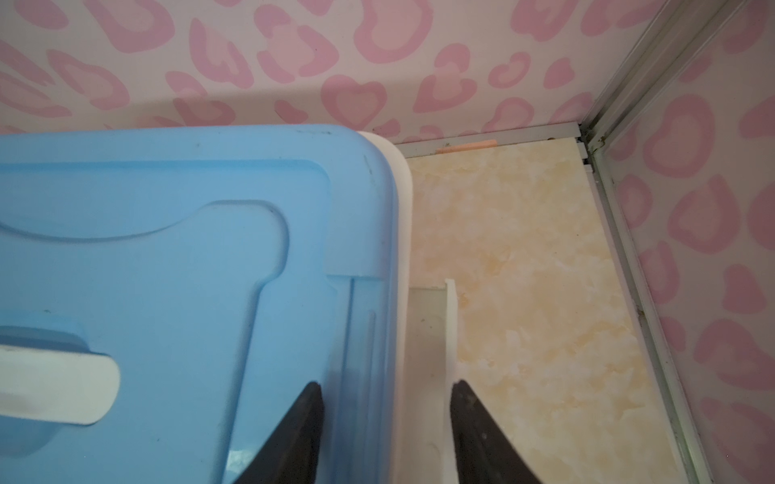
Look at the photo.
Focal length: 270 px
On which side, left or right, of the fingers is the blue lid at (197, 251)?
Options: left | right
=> left
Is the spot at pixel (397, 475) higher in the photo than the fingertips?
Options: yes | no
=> no
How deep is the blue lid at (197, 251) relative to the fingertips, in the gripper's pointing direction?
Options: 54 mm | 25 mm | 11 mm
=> 54 mm
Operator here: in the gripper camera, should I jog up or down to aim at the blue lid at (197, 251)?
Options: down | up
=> up
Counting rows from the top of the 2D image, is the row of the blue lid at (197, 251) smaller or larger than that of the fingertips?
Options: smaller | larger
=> smaller
